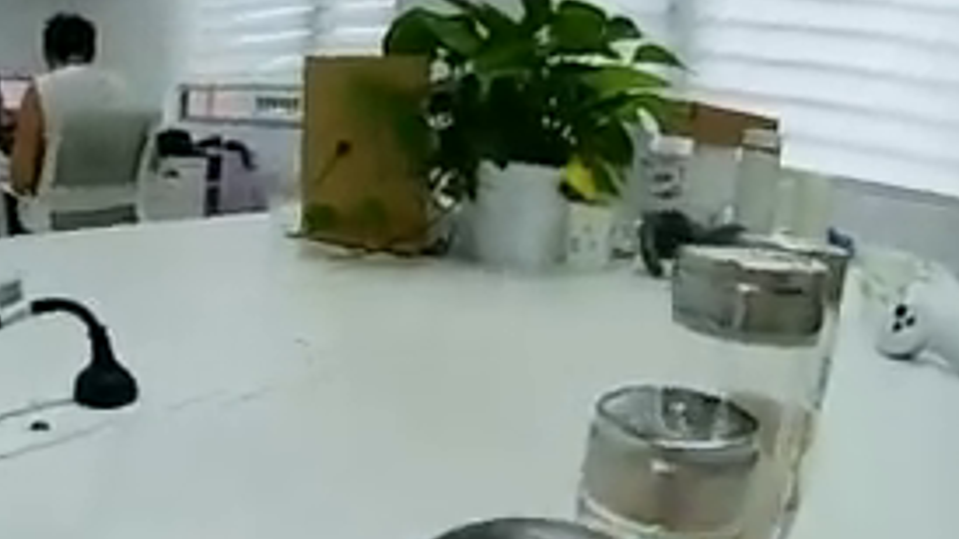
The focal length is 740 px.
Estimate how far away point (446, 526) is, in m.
0.285
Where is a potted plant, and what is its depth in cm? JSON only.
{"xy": [547, 85], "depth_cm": 86.9}
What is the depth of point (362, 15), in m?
3.095
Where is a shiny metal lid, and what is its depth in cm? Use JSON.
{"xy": [670, 453], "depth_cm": 16.4}
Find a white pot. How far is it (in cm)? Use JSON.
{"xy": [516, 218], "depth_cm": 89.7}
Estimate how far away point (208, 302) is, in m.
0.585
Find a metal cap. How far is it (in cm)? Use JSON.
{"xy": [750, 295], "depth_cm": 22.6}
